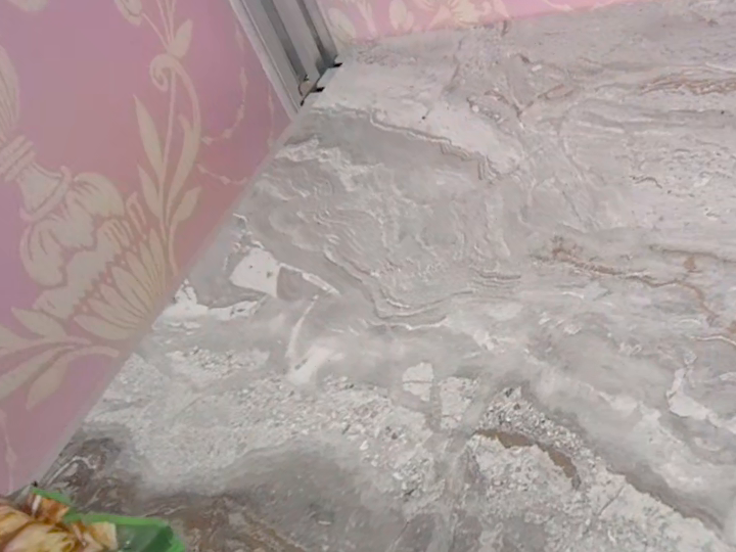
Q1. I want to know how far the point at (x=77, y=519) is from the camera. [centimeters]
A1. About 20.4 cm from the camera.

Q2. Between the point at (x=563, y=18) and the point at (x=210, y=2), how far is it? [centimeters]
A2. Around 21.9 cm, point to point.

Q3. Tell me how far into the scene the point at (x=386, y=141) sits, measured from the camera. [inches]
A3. Close to 14.4 in.

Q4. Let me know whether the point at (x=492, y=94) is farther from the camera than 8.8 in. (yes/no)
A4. Yes

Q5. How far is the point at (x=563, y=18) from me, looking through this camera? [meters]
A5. Depth: 0.393 m.

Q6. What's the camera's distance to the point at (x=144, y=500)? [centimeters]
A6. Approximately 24.8 cm.

